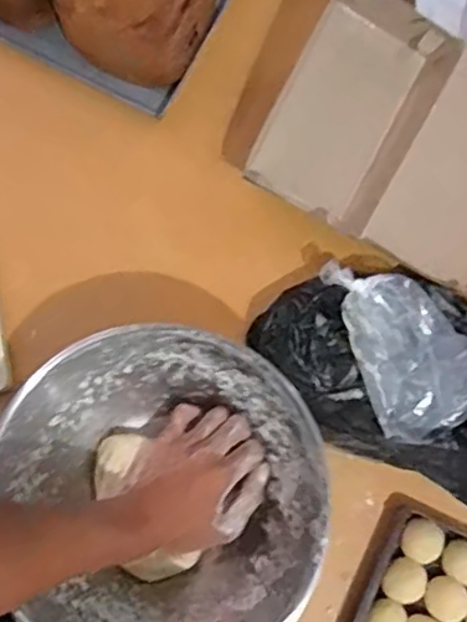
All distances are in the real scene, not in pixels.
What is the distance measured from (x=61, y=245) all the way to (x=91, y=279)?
0.154ft

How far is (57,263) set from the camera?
26.37 inches

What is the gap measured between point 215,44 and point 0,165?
247mm

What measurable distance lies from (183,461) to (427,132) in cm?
37.1

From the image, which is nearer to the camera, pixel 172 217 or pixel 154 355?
pixel 154 355

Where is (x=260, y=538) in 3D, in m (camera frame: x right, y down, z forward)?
(0.022, 0.196, 0.609)

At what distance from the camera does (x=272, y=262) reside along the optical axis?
67.3cm

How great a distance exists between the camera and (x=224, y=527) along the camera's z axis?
576 millimetres

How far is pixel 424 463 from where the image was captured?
0.551m

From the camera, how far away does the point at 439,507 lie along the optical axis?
616 millimetres

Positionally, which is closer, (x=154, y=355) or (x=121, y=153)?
(x=154, y=355)

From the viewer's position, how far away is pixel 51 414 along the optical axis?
590 millimetres

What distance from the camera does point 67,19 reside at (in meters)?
0.636

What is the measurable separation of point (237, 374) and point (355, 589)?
21.3cm

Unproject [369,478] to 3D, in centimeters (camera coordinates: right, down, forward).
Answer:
(12.1, 14.9, 63.3)

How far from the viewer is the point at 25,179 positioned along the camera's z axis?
0.679 metres

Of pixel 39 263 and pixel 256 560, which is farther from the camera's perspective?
pixel 39 263

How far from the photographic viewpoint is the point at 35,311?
0.655 metres

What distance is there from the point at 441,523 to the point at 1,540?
0.369 metres

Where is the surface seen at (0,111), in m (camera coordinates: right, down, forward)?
(-0.236, -0.203, 0.693)

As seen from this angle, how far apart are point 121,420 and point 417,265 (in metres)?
0.319
